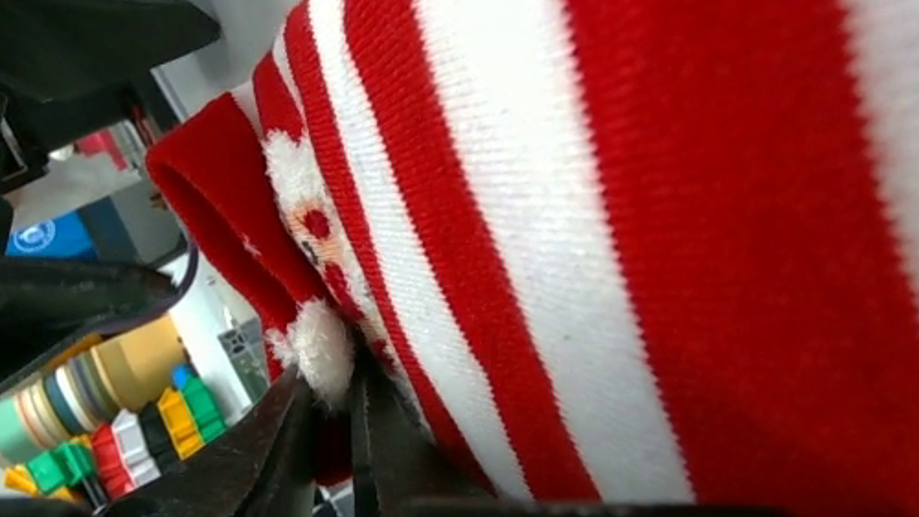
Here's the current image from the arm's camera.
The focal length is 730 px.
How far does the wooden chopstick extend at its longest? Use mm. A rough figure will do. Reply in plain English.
I can't find the wooden chopstick in this picture.
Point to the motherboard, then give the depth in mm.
I can't tell, because I don't see any motherboard.
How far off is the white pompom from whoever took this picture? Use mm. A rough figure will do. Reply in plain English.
It's 125 millimeters away.
